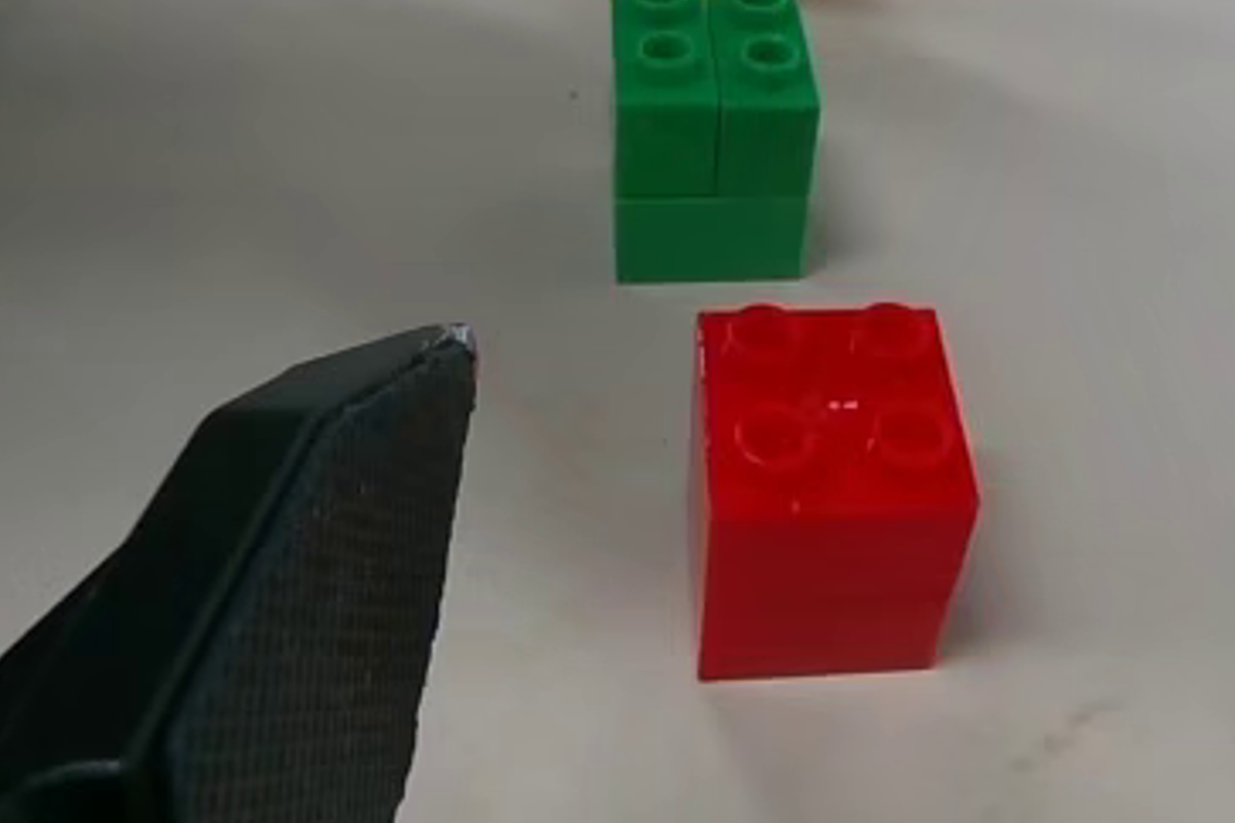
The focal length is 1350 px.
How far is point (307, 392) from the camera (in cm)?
8.1
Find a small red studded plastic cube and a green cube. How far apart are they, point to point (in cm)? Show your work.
Small red studded plastic cube: at (831, 467), depth ≈ 15.8 cm
Green cube: at (665, 35), depth ≈ 21.1 cm
Offset across the image ≈ 6.3 cm
Depth offset = 21.1 − 15.8 = 5.3 cm
Total distance = √(offset across the image² + depth offset²) = √(6.3² + 5.3²) = 8.2 cm
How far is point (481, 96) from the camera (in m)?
0.25
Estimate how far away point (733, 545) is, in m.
0.15
